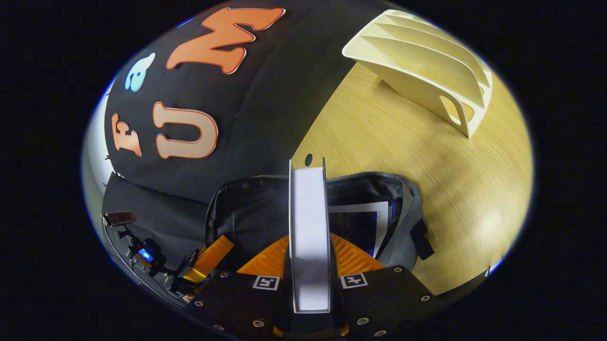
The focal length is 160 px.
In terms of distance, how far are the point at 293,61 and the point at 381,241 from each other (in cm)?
63.2

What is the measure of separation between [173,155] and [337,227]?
2.487 ft

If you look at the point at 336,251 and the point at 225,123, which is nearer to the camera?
the point at 336,251

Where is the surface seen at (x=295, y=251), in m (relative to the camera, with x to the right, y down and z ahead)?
(-0.008, 0.074, 0.115)

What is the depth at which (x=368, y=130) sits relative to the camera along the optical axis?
372mm

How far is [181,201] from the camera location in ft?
2.284

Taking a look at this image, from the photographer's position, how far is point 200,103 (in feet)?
1.310

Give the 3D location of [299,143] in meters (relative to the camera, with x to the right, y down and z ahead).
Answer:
(-0.022, -0.174, 0.731)

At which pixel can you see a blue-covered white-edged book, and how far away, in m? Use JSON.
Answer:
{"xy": [362, 225], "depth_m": 0.288}

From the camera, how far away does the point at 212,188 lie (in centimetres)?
78.0

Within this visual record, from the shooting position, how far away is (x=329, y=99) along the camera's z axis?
0.563 m

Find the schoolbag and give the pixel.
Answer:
(266, 213)

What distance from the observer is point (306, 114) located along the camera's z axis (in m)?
0.601

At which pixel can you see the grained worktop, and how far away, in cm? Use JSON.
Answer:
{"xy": [403, 156], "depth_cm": 27.3}

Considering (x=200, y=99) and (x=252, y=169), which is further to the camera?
(x=252, y=169)

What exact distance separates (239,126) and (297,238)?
0.569 meters

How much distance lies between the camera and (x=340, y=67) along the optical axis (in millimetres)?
439

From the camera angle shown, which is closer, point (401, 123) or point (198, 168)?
point (401, 123)

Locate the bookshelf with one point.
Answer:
(422,64)

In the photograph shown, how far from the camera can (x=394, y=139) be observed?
0.974ft

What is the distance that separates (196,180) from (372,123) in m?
0.858
